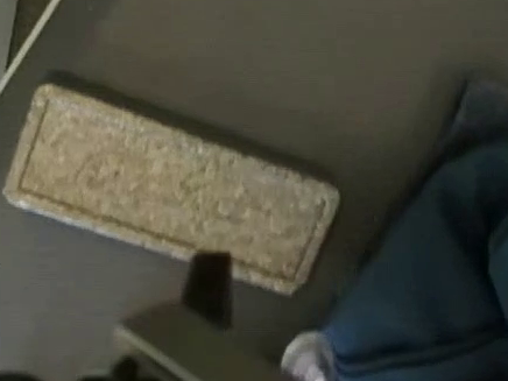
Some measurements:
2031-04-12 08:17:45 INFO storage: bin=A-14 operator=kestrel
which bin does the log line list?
bin A-14
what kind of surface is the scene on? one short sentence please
it's a plain, dark grey-brown surface.
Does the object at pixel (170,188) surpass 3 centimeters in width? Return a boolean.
true
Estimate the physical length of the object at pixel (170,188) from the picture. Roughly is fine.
12 centimeters
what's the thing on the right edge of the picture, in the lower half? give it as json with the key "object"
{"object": "someone's leg in blue pants"}
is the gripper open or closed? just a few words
hard to tell from here
